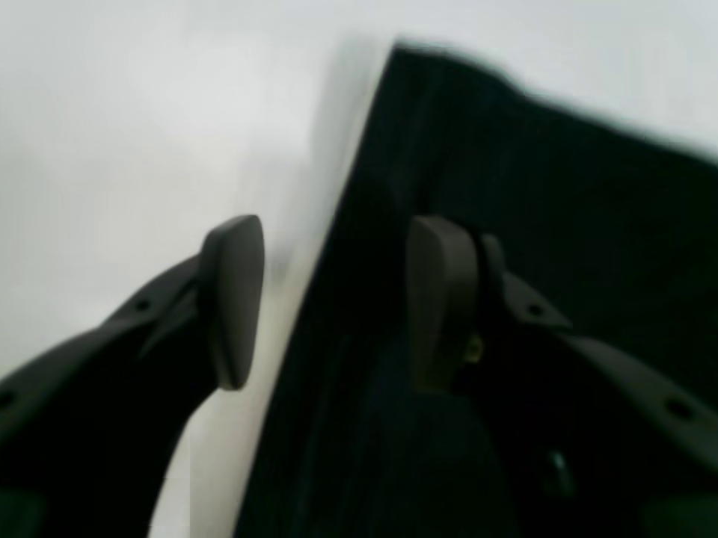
Input: Distance of pixel x=249, y=469 from the lens? Give it in inches. Return JSON.
Output: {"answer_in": 5.1}
Input: Not the pixel distance, the real one: how far is pixel x=629, y=143 from pixel x=225, y=159? Give it in inches. Return JSON.
Output: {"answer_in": 5.7}
Input: So how far away from us is pixel x=194, y=454 in this picture? Give it in inches. Return JSON.
Output: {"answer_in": 5.1}
Input: Let me know the depth of pixel x=629, y=143. Give it in inches. Return JSON.
Output: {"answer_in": 5.9}
Input: Please estimate how far pixel x=642, y=237 lies from pixel x=194, y=454. Give it in inches. Return JSON.
Output: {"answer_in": 6.8}
